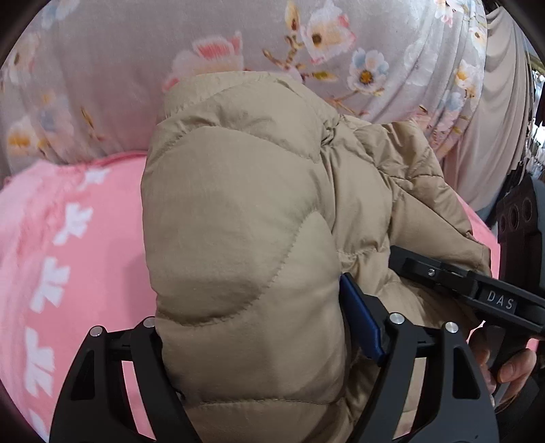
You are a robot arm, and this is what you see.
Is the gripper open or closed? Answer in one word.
Closed
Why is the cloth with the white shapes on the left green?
It isn't green; the cloth with the white shapes is pink.
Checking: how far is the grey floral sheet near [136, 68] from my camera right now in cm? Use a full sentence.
As far as I can tell, the grey floral sheet near [136, 68] is 27.8 cm from the camera.
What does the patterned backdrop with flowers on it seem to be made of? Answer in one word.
Fabric
